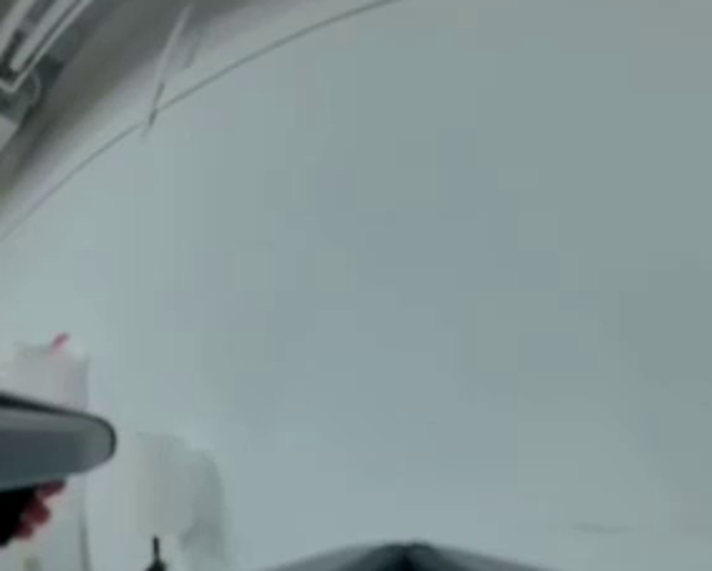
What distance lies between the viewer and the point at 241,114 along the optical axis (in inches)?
39.65

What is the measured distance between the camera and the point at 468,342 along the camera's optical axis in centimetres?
52.3

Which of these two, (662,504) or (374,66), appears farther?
(374,66)

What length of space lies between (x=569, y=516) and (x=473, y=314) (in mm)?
310

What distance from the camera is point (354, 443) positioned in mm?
559

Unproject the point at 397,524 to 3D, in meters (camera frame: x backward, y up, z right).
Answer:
(-0.483, -0.347, 0.055)

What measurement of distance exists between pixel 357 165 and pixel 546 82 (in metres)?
0.373

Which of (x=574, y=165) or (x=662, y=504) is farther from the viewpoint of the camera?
(x=574, y=165)

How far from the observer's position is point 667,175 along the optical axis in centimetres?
45.2

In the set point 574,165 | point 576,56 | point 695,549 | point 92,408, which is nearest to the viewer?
point 695,549

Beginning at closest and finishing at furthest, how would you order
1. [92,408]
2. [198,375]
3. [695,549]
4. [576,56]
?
[695,549], [576,56], [198,375], [92,408]

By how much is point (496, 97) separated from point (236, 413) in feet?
2.469

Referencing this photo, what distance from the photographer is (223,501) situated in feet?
2.148

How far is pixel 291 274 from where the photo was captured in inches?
28.73

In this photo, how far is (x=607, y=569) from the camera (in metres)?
0.329

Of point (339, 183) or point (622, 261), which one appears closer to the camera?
point (622, 261)

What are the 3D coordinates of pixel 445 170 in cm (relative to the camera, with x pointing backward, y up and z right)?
(-63.5, 19.7, 14.7)

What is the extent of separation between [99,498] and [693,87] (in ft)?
5.324

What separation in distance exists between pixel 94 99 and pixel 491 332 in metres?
2.664

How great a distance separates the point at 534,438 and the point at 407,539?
0.238m

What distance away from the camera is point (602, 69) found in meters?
0.556

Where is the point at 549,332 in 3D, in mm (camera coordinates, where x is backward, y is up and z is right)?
(-471, -57, 260)

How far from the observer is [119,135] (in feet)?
4.786
